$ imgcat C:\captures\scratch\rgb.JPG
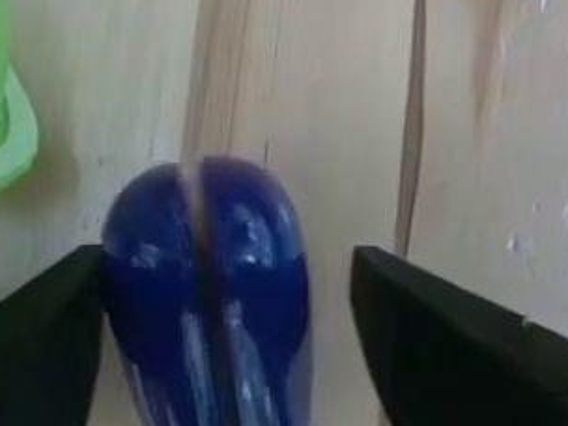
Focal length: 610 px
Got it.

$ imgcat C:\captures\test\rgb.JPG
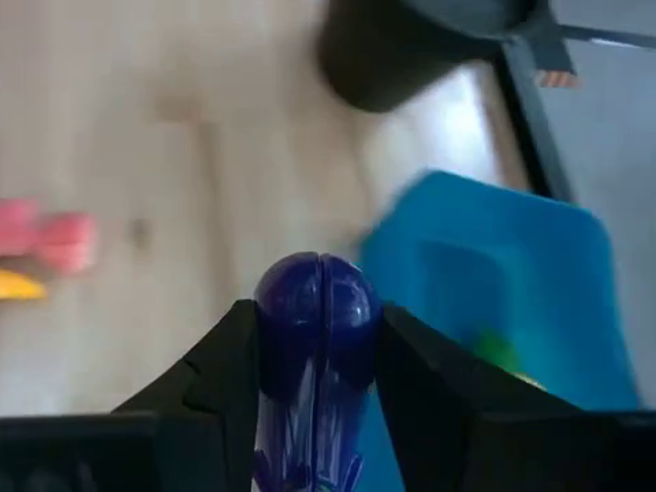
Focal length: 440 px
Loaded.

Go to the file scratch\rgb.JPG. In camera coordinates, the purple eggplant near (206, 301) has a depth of 88 mm.
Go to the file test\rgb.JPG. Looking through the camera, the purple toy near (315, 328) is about 94 mm away.
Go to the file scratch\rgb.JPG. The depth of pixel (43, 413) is 69 mm.
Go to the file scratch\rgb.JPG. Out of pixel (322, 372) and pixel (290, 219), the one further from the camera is pixel (322, 372).
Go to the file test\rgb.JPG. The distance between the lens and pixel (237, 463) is 72 mm.
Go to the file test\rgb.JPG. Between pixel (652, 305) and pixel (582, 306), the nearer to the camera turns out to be pixel (582, 306).
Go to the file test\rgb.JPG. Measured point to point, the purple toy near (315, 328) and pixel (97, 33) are 243 mm apart.
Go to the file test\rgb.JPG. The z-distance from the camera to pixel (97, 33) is 244 mm.
